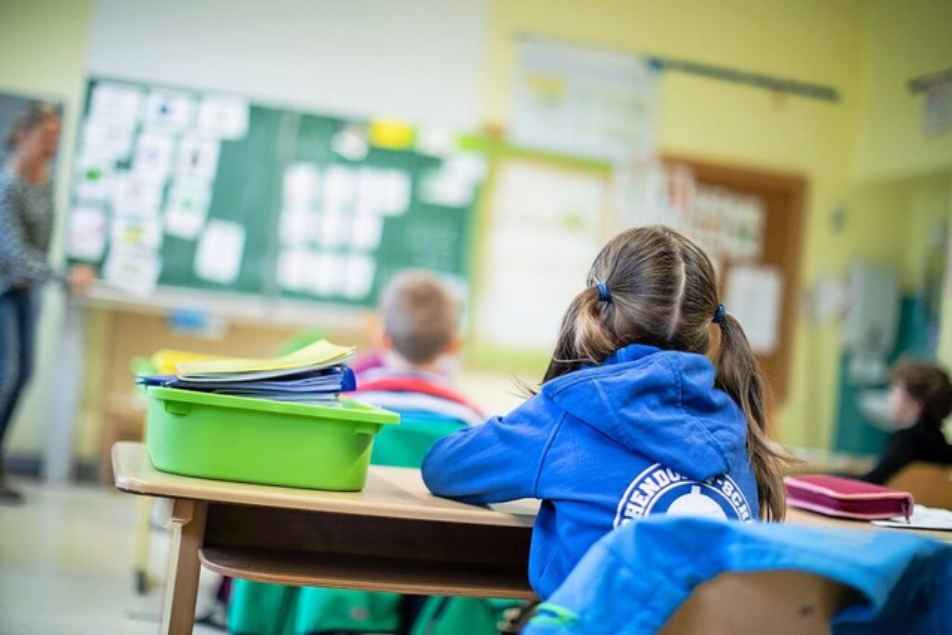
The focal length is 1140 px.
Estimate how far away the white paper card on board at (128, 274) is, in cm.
546.1
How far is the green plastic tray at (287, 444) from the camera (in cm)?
162.9
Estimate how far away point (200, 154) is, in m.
5.578
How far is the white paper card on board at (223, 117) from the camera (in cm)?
560.9
